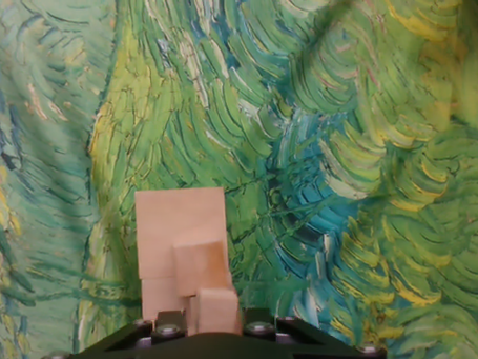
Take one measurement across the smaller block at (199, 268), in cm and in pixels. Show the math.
Real size ≈ 3.2 cm
Opposite edges: (176, 271), (227, 265)
Size in the image = √((227 - 176)² + (271 - 265)²) = 51 px
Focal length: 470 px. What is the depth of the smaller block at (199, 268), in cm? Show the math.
Depth = focal length × real size / size in the image = 470 × 3.2 / 51 = 29.5 cm
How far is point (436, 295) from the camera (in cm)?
39.7
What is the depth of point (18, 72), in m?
0.368
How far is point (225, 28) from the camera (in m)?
0.391
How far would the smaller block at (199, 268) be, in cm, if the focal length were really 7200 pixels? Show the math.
Depth = focal length × real size / size in the image = 7200 × 3.2 / 51 = 451.8 cm
